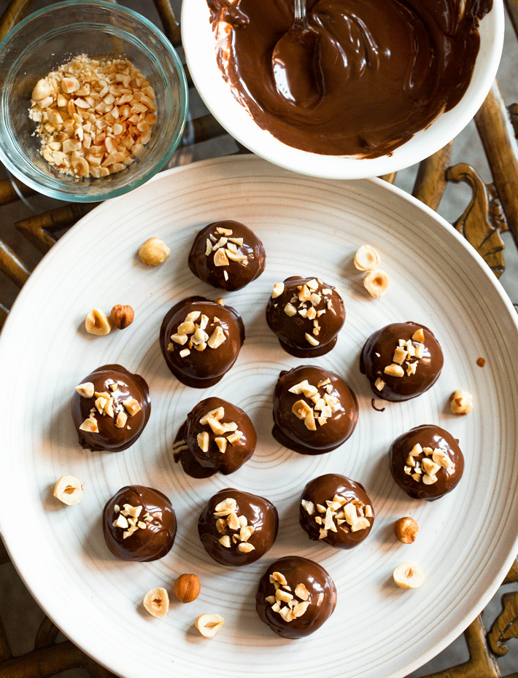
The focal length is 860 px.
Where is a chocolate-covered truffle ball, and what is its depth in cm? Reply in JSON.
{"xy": [111, 408], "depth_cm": 38.5}
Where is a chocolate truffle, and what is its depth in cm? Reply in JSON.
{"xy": [200, 340], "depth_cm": 38.4}
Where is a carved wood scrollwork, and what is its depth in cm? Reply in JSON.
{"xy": [480, 218], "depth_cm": 42.6}
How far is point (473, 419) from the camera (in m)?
0.411
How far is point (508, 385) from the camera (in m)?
0.410
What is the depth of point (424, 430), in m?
0.400
